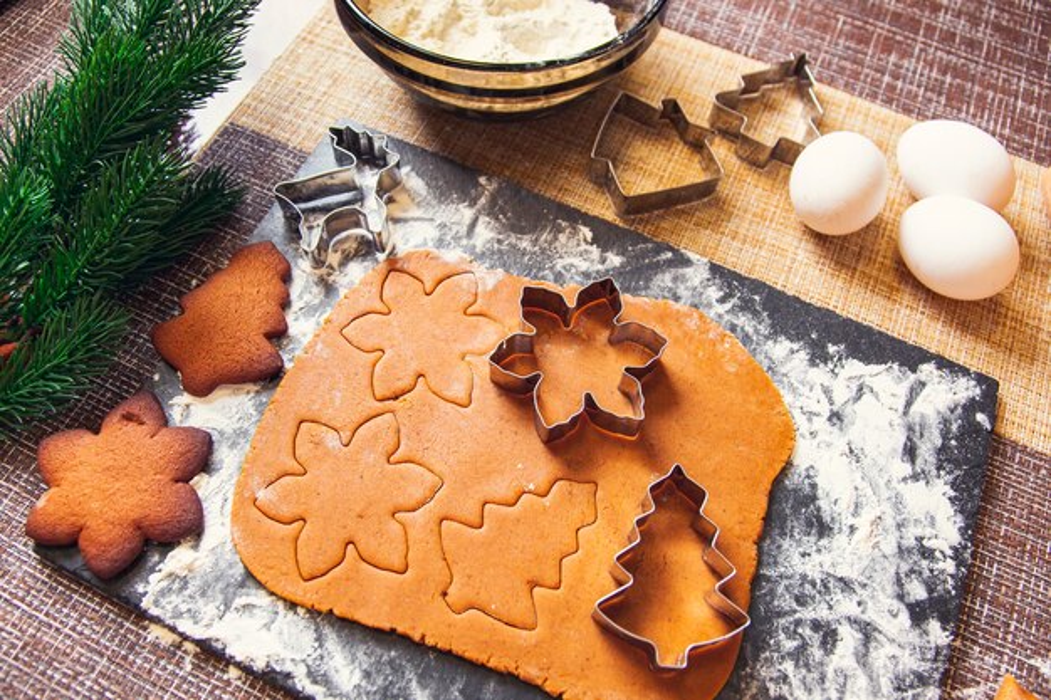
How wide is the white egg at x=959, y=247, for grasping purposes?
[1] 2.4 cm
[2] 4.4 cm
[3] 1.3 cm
2
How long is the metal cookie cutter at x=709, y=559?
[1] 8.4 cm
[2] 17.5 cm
1
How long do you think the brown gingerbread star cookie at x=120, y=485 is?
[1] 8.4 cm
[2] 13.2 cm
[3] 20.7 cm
1
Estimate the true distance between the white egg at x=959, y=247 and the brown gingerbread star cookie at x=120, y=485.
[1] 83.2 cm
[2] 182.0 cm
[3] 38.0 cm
3
